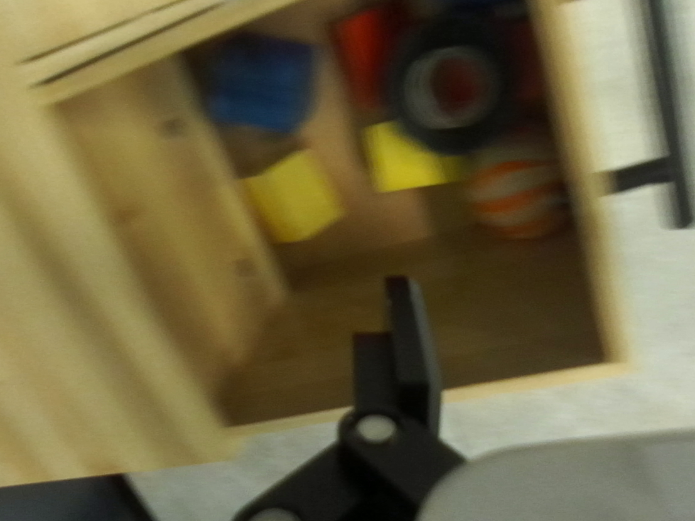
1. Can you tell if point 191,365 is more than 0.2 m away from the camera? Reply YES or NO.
YES
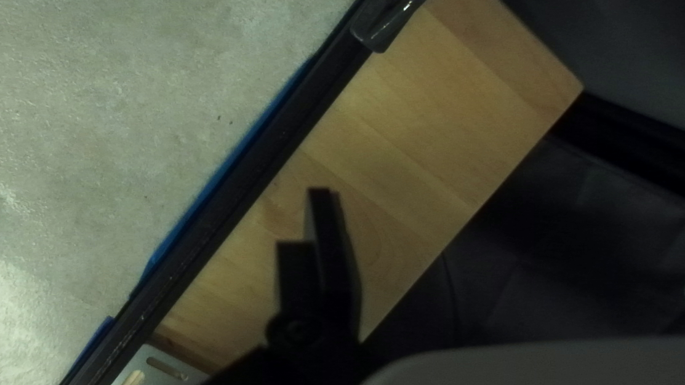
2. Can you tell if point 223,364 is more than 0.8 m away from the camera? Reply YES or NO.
NO
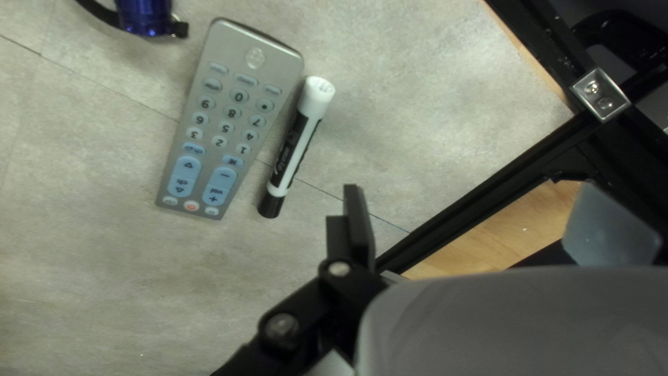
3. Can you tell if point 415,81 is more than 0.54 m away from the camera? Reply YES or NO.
NO
